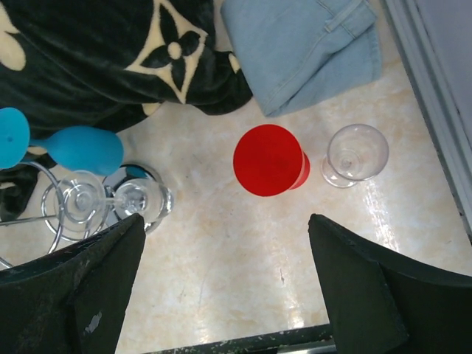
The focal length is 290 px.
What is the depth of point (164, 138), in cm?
56.0
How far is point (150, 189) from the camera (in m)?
0.434
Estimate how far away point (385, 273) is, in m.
0.078
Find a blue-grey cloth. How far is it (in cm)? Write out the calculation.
Location: (304, 51)
Opposite edges: (237, 58), (380, 58)
Span in pixels = 380 - 237 = 143 px
Actual span: about 21.9 cm
Distance from the camera = focal length * actual span / span in pixels = 290 * 21.9 / 143 = 44.4 cm
